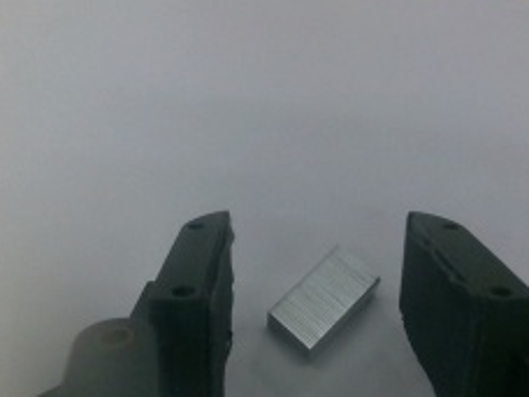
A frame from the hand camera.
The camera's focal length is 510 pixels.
Work out how long the small grey block is. (Unit: centimeters) Answer in a sentence. The maximum extent of the small grey block is roughly 2.4 cm.
How wide is the small grey block where the fingers would close on it, in centimeters? Answer in a sentence. The breadth of the small grey block is about 1.3 cm.
